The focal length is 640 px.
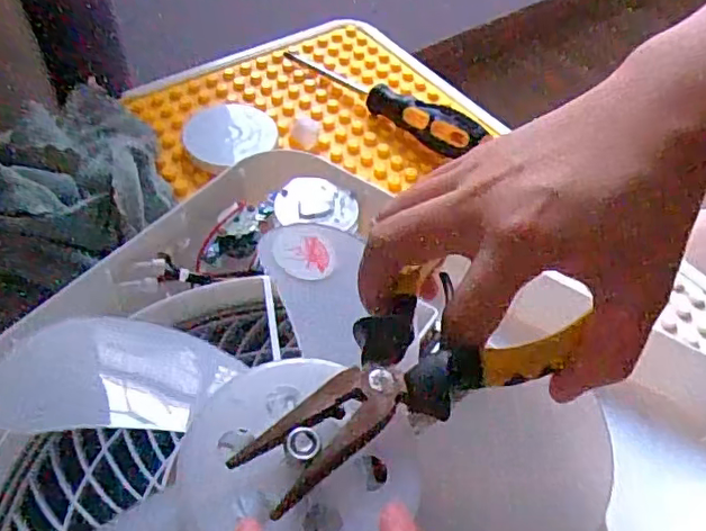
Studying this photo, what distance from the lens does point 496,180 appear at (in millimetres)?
236

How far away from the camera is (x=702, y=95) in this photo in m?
0.240

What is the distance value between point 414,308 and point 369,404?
0.046 m

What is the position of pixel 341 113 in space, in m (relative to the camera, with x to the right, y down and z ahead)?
(-0.009, -0.121, 0.510)

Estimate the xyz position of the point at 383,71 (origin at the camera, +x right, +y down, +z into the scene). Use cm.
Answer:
(2.7, -16.8, 55.4)

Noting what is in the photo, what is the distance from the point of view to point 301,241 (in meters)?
0.301

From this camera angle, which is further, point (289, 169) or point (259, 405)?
point (289, 169)

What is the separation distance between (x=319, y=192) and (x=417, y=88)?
0.644 feet

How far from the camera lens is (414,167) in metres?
0.475

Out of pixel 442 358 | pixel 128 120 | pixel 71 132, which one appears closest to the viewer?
pixel 442 358

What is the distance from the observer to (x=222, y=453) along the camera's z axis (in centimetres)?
23.1

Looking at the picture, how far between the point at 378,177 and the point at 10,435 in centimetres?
29.0

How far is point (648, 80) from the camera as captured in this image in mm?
244

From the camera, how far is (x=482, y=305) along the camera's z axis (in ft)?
0.763

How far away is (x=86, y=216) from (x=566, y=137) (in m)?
0.272

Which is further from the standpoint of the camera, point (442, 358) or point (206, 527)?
point (442, 358)

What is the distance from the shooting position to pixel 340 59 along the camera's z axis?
55.9 cm

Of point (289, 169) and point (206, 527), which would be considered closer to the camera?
point (206, 527)

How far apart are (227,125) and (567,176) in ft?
0.992

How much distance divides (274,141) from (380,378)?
277 millimetres

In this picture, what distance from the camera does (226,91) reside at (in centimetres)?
51.5

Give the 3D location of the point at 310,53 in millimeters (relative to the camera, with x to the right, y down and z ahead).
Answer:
(-37, -185, 559)

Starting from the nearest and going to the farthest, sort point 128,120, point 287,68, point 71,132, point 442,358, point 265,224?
1. point 442,358
2. point 265,224
3. point 71,132
4. point 128,120
5. point 287,68
